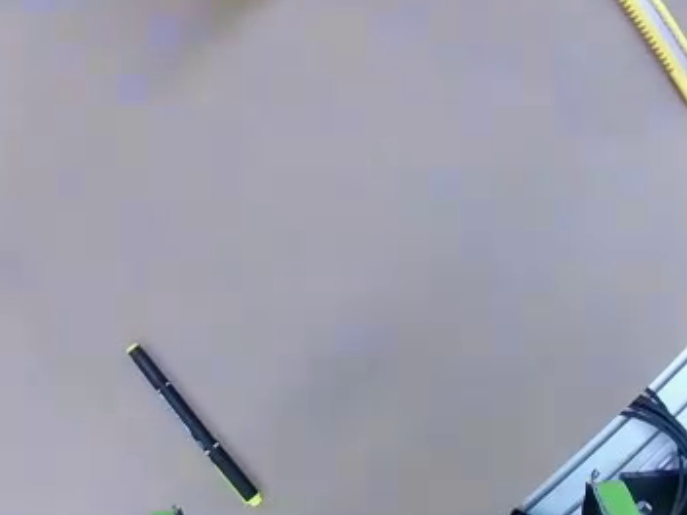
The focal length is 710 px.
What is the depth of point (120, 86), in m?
0.44
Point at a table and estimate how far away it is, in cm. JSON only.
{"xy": [395, 252], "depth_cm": 43.0}
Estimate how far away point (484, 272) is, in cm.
42.5
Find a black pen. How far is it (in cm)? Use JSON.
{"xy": [196, 428], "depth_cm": 45.2}
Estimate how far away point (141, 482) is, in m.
0.47
